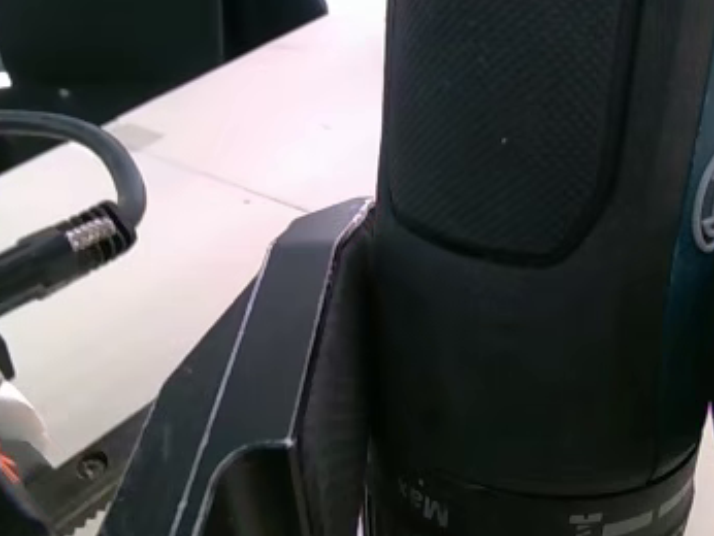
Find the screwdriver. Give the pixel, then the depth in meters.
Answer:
(568, 21), 0.061 meters

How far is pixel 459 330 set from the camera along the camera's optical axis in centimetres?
7.6

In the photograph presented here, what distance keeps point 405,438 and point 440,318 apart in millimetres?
16

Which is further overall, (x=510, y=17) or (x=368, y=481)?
(x=368, y=481)

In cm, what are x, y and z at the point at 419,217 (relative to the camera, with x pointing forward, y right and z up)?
(7.5, 0.6, 0.5)

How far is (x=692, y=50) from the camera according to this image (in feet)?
0.198

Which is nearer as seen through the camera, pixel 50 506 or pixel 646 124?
pixel 646 124

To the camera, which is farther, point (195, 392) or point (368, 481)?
point (368, 481)

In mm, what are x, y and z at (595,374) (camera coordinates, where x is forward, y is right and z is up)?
(73, 22, -10)

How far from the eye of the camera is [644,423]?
7.6cm

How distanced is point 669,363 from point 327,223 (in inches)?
1.41

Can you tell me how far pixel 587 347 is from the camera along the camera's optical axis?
72 millimetres

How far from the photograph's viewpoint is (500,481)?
0.263ft

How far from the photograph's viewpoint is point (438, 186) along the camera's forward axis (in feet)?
0.239

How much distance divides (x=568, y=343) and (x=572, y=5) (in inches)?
1.16

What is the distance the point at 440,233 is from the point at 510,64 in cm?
1.7

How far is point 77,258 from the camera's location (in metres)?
0.158

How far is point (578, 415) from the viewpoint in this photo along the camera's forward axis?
2.95 inches
